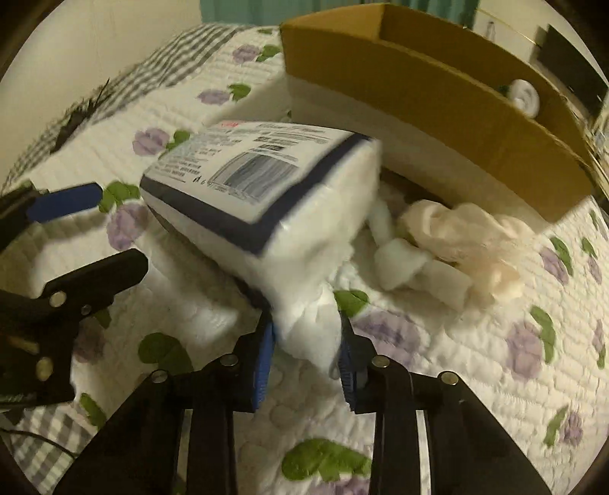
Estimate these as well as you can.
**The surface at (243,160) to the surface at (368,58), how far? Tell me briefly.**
Close to 8.3 cm.

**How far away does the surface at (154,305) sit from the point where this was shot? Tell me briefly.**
Looks like 12.7 cm.

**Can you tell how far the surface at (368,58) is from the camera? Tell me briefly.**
I'd say 8.3 cm.

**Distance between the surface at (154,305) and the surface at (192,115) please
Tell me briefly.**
roughly 19.5 cm

